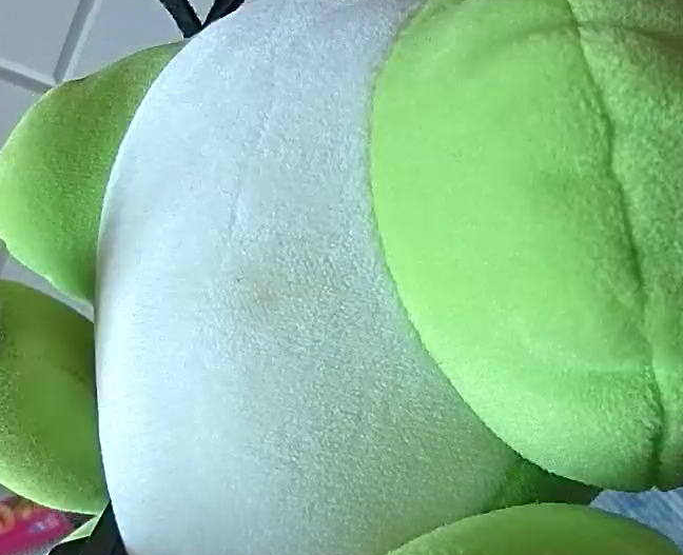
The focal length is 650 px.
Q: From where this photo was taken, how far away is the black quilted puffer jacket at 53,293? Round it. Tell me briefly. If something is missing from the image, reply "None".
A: None
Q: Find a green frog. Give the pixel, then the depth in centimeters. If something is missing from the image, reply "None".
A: 338,276, 8 cm
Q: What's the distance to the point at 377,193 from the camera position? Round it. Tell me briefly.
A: Along the camera's viewing axis, the point at 377,193 is 8 cm out.
